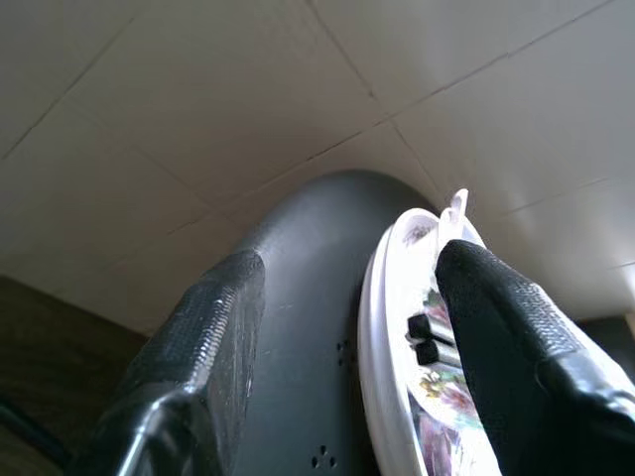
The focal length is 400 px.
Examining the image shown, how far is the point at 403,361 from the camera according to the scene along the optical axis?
17.1 cm

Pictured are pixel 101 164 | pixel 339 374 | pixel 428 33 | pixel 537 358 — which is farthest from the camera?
pixel 101 164

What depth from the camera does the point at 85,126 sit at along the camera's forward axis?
1.292ft

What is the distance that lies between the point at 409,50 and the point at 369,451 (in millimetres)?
292

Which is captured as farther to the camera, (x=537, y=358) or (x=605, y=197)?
(x=605, y=197)

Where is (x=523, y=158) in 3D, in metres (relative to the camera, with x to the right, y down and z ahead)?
(0.213, -0.078, 0.412)

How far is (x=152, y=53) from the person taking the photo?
0.331m

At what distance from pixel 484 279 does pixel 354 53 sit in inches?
11.68

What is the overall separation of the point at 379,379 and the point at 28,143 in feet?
1.453

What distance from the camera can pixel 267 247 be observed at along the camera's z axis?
0.189m

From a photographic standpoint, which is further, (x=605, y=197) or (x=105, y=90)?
(x=605, y=197)

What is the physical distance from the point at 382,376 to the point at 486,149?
0.317m

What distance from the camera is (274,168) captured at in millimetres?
432

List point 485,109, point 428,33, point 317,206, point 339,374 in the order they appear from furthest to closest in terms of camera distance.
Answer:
point 485,109 > point 428,33 > point 317,206 > point 339,374

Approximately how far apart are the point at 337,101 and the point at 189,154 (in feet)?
0.549

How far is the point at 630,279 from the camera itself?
596mm

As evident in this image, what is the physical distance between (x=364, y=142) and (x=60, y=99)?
0.291 m

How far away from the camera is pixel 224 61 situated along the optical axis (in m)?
0.336

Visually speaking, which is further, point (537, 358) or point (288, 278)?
point (288, 278)

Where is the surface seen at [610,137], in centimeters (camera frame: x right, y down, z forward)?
(28.7, -9.5, 39.0)

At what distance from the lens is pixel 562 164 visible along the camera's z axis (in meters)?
0.418

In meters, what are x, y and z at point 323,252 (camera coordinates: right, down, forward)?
(0.003, 0.010, 0.224)

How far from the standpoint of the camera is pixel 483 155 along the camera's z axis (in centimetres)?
41.1
